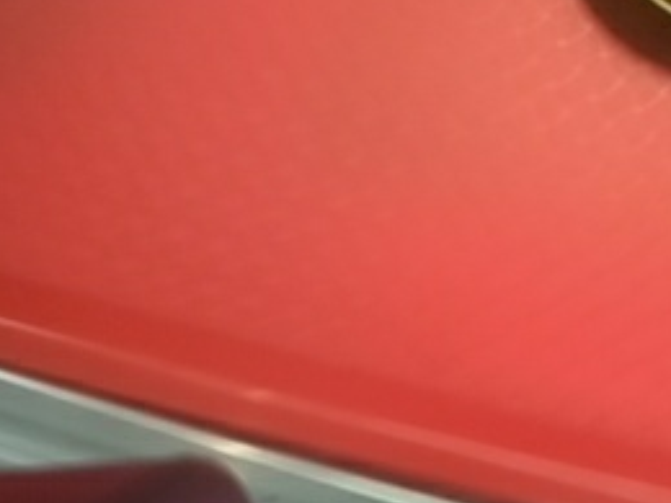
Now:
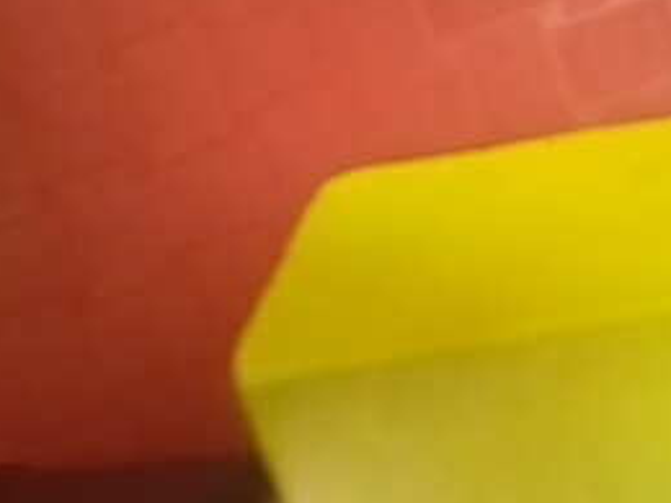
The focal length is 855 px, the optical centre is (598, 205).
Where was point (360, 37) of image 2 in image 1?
out of view
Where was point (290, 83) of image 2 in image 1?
out of view
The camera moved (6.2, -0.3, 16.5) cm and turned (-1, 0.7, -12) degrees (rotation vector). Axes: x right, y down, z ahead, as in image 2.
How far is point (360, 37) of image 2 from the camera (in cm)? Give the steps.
In image 1: out of view, so can't triangulate
Estimated depth ≈ 6.2 cm
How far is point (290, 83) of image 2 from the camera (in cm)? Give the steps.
In image 1: out of view, so can't triangulate
Estimated depth ≈ 6.1 cm
